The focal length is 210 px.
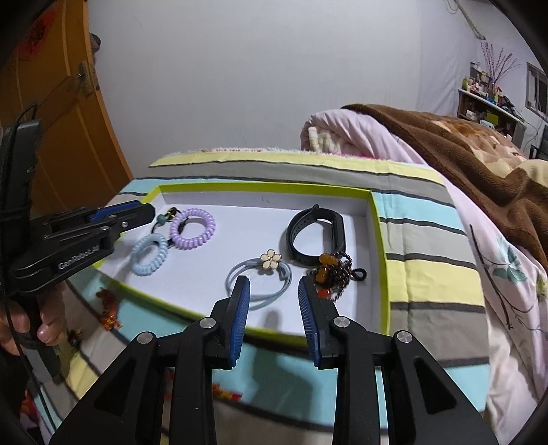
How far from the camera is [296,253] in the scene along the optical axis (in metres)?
0.177

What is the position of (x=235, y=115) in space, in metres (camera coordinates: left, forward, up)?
(0.212, 1.080, 0.661)

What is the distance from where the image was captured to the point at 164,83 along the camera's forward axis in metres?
0.845

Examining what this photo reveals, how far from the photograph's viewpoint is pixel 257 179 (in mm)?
296

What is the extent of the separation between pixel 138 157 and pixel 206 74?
0.675 metres

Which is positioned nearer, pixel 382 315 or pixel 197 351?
pixel 197 351

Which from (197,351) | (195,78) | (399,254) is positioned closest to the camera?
(197,351)

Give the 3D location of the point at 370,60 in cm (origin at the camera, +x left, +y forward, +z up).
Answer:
(-63.0, 91.7, 109.3)

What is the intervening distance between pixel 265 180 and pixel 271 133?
1047mm

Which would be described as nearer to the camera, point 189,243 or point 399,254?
point 399,254

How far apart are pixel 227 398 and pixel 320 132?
2.064 feet

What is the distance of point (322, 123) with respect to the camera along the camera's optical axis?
551 millimetres

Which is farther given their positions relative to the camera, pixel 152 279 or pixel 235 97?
pixel 235 97

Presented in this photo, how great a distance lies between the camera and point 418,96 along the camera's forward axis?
110.7 centimetres

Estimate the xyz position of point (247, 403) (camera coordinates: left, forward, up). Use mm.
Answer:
(17, 107, -118)

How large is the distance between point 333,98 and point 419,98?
82.1 cm

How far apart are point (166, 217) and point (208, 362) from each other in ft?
0.743

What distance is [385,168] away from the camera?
281mm

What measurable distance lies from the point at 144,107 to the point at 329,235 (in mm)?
1280

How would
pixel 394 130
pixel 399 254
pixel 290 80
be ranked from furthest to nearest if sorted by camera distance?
1. pixel 290 80
2. pixel 394 130
3. pixel 399 254

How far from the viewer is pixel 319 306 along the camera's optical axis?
0.294 ft

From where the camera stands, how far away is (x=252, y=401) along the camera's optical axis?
108 mm

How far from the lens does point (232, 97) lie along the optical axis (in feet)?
3.288
